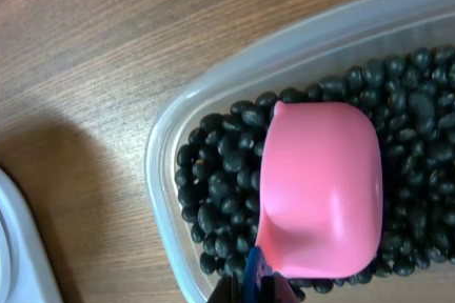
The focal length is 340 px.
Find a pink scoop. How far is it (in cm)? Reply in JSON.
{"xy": [319, 227], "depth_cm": 12.5}
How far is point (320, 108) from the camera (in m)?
0.134
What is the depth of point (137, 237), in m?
0.247
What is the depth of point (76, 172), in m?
0.256
